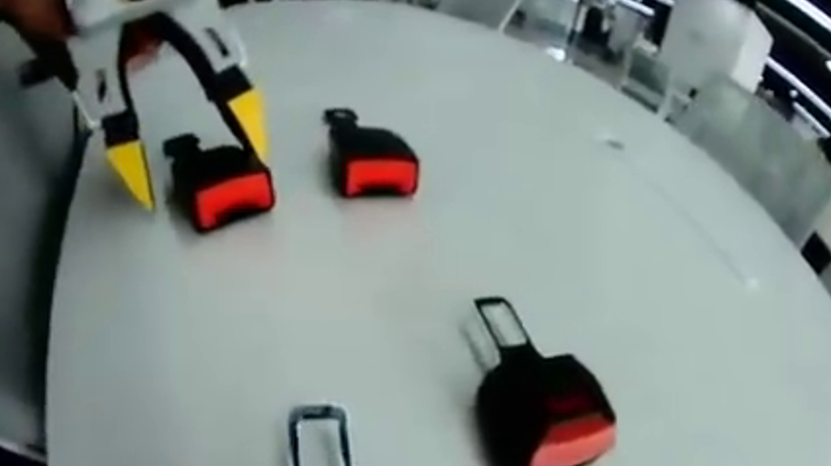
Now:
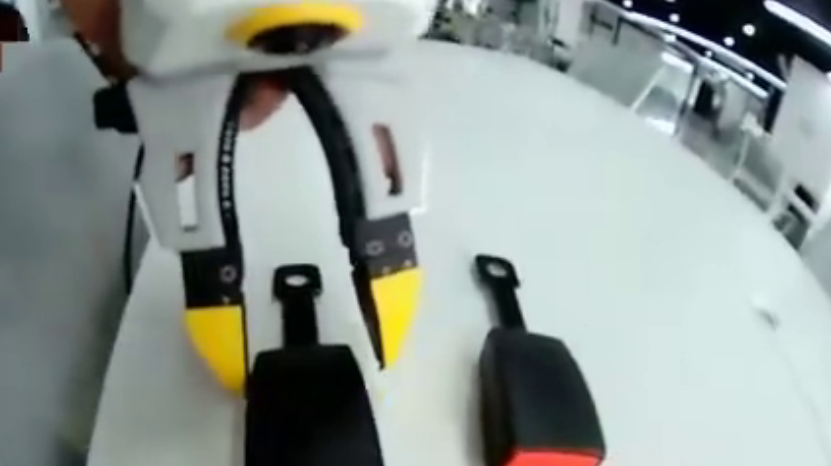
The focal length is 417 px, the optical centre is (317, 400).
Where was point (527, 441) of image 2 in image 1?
[355, 159]
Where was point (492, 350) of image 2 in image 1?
[334, 143]
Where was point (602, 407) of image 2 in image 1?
[431, 170]
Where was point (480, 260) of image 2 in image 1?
[328, 112]
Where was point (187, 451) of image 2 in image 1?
[130, 224]
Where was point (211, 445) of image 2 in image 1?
[146, 217]
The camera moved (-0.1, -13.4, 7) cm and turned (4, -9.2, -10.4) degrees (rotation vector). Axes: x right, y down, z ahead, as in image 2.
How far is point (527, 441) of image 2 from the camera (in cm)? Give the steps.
In image 1: (355, 159)
Lens distortion: too large to triangulate
Depth: about 14.9 cm
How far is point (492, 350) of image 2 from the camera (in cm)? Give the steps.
In image 1: (334, 143)
Lens distortion: too large to triangulate
Depth: about 18.3 cm
